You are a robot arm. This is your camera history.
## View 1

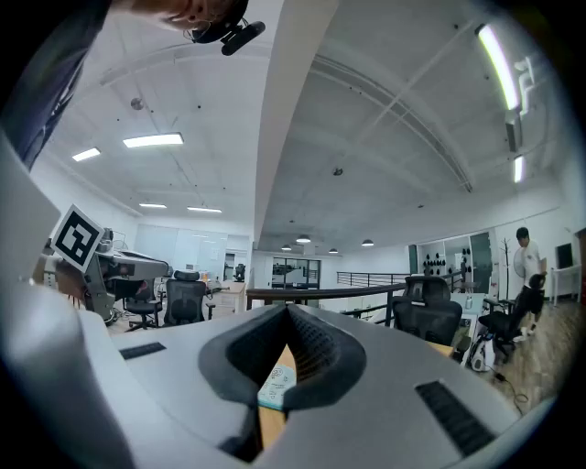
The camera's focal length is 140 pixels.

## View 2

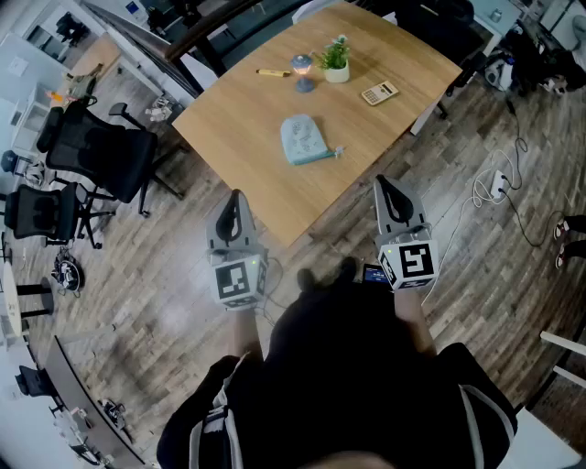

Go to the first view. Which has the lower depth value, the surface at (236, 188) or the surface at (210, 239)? The surface at (236, 188)
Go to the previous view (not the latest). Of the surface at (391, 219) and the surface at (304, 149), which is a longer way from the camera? The surface at (391, 219)
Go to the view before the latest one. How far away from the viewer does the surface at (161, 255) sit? 13.0 feet
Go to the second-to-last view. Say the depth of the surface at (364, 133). 6.6 feet
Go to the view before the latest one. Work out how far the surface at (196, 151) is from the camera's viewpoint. 8.3 feet
